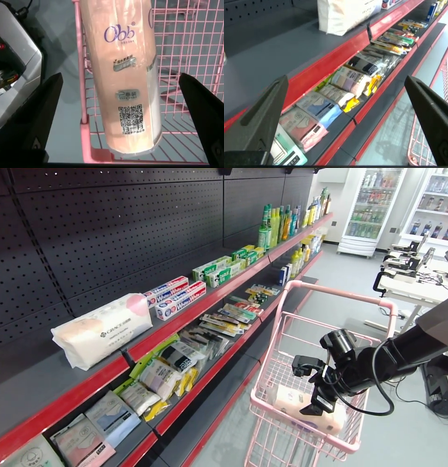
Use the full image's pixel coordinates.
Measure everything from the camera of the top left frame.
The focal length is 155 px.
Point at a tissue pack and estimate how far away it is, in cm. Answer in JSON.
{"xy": [123, 70], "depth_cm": 16.0}
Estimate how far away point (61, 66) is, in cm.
86.6
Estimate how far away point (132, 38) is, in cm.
15.2
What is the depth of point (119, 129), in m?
0.178
